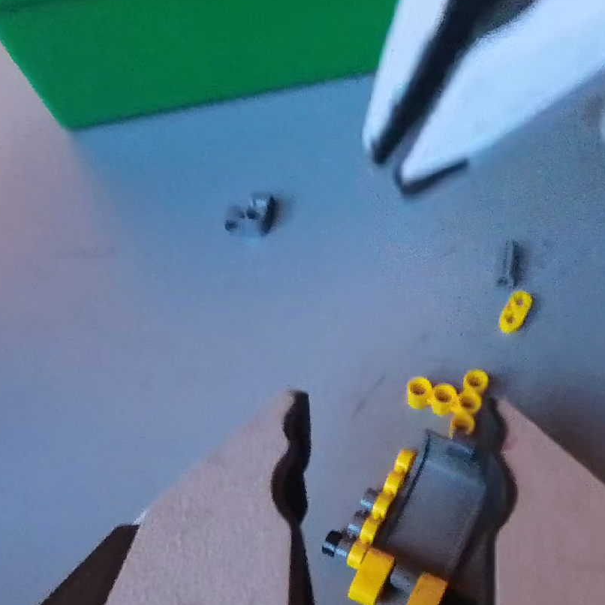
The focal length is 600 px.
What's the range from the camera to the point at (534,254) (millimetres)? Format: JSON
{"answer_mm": 219}

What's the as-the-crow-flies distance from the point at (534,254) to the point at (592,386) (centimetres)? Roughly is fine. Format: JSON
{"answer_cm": 6}

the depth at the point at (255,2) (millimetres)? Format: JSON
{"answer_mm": 254}

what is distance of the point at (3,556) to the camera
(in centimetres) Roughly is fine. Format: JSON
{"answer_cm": 18}

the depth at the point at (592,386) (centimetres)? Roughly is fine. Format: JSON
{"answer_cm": 18}

